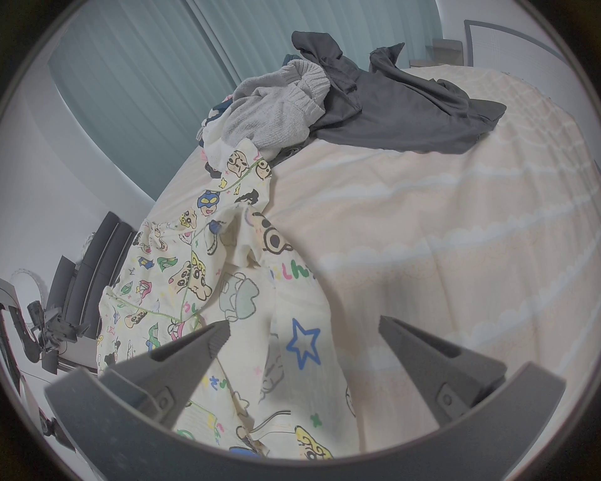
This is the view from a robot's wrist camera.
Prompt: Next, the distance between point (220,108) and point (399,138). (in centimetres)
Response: 38.9 cm

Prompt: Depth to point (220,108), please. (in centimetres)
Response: 29.6 cm

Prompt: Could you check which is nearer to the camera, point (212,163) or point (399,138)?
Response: point (399,138)

